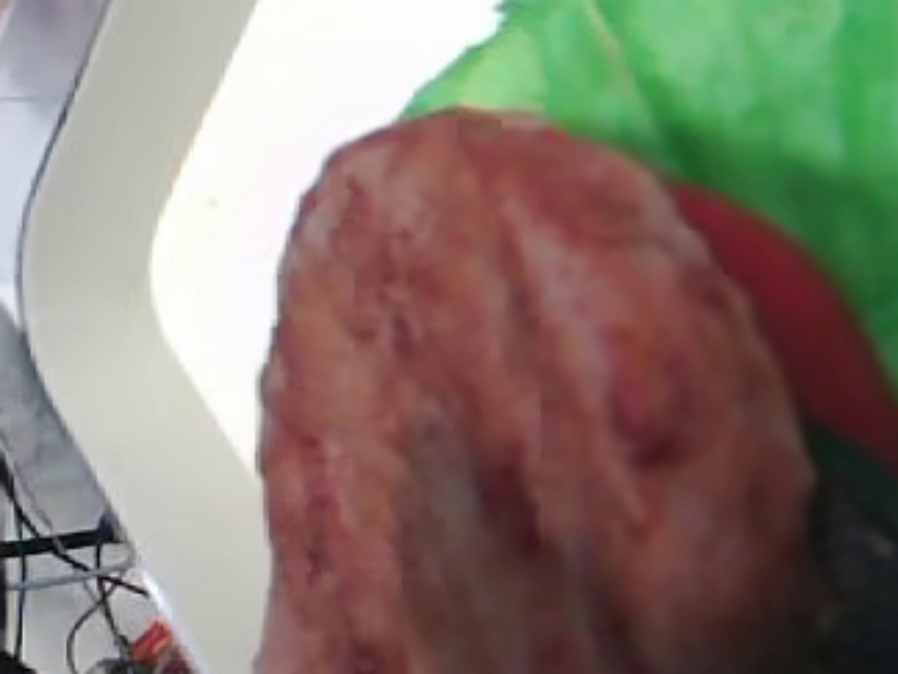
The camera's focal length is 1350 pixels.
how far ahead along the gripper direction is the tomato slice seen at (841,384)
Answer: 1.1 cm
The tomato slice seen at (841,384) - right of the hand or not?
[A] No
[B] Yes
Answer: [B]
